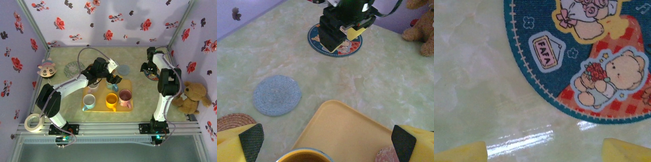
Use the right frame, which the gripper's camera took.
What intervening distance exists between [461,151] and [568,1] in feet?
0.375

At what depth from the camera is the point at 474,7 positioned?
0.118 m

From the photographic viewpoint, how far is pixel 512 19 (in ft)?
0.391

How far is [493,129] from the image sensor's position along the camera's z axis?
0.487ft

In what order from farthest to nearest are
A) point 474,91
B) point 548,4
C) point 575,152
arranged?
1. point 575,152
2. point 474,91
3. point 548,4

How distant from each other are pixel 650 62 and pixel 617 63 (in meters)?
0.027

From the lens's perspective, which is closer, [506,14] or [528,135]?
[506,14]

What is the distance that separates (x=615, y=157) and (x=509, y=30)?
0.106 m

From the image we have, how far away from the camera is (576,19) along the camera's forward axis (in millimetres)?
119

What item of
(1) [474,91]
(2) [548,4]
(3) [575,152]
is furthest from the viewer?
(3) [575,152]

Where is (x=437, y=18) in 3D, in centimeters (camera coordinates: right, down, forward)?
(-7.8, -4.6, 12.0)

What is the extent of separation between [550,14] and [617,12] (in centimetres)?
4.9

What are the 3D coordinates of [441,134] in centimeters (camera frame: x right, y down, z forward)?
(-9.5, 5.0, 14.9)

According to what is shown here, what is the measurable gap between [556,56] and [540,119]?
0.058 m

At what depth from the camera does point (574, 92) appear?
137mm

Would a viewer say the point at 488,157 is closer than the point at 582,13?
No

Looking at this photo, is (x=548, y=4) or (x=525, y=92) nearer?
(x=548, y=4)

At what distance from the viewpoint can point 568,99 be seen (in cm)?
13.8

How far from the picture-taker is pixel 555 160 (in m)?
0.160

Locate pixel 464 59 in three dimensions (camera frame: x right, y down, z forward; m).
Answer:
(-0.062, -0.018, 0.129)

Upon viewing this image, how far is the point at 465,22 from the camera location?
0.121 meters

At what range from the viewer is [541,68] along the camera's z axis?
130 millimetres
